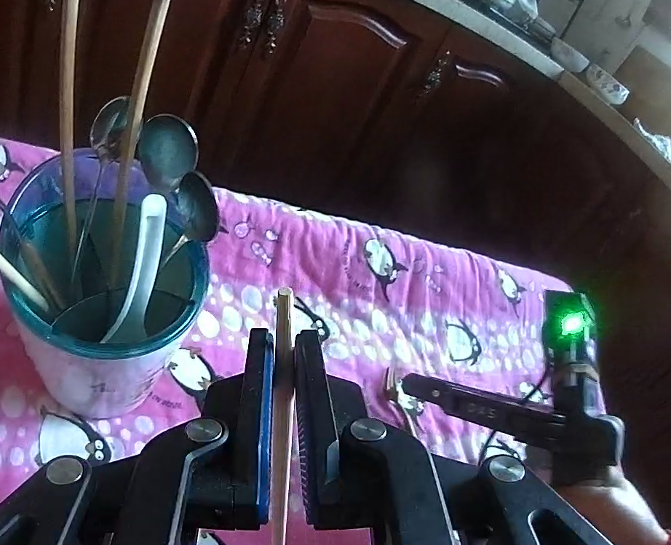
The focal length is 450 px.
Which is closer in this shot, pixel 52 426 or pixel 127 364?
pixel 127 364

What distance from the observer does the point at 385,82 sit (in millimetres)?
946

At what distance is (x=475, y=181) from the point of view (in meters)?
1.26

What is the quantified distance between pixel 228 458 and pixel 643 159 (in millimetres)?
1073

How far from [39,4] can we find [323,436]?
2.948 ft

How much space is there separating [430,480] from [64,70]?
24.4cm

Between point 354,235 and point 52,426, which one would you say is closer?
point 52,426

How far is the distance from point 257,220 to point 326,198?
78.7cm

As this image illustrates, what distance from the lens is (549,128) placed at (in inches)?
41.52

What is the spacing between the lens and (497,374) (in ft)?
1.57

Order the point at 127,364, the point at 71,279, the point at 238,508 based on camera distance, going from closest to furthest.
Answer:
the point at 238,508
the point at 127,364
the point at 71,279

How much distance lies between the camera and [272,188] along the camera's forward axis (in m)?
1.10

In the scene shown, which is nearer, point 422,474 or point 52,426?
point 422,474

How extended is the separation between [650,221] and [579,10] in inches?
38.06

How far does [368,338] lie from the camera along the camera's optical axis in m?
0.43

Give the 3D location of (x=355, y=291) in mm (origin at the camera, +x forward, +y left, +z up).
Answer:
(438, -20, -18)

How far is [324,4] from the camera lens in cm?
76.9

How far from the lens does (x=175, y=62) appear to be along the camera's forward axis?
77.6 centimetres

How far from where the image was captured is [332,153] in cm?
105.8

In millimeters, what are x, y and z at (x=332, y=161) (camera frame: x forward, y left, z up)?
(1080, 6, 271)

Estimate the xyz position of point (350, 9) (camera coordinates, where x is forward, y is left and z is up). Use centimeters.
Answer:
(79.3, -4.3, 52.5)

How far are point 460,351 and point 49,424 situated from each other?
39.8 cm

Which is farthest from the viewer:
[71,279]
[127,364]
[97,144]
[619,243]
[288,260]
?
[619,243]
